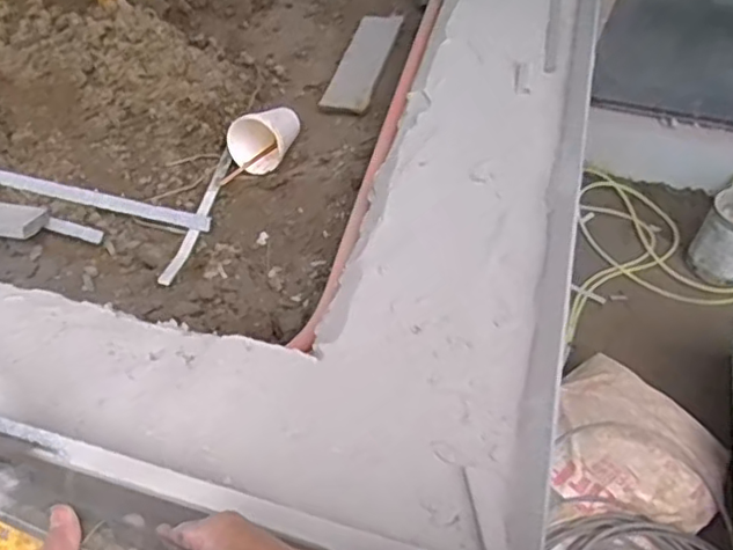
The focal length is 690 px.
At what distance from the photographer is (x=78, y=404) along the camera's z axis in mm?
544

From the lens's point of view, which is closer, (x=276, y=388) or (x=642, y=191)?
(x=276, y=388)

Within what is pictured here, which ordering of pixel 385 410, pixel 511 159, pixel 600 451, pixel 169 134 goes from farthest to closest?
pixel 600 451
pixel 169 134
pixel 511 159
pixel 385 410

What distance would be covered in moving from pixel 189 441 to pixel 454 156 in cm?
42.9

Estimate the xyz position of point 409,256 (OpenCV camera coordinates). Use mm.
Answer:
(39, -17, 671)

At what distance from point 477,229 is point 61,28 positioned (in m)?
0.640

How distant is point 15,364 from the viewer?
56.6 centimetres

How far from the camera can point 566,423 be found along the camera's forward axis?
1510 millimetres

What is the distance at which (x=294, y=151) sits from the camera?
0.982 metres

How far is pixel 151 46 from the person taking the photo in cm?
95.8

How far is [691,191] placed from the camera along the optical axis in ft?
7.489

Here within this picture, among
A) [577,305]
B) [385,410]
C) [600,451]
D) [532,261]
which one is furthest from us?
[577,305]

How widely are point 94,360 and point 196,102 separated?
50.3 centimetres

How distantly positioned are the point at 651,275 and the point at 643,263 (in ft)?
0.140

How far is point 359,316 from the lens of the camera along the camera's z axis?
24.51 inches

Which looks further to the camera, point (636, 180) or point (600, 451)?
point (636, 180)

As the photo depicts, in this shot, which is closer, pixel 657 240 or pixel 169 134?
pixel 169 134

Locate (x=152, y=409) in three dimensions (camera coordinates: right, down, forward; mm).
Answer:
(-173, 108, 540)

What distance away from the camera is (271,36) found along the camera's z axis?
1.181m

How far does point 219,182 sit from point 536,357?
51.6 centimetres

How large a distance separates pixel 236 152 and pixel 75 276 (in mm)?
272

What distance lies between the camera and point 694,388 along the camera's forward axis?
1832 millimetres

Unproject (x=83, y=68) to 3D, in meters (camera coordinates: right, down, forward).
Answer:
(-0.385, -0.281, 0.922)
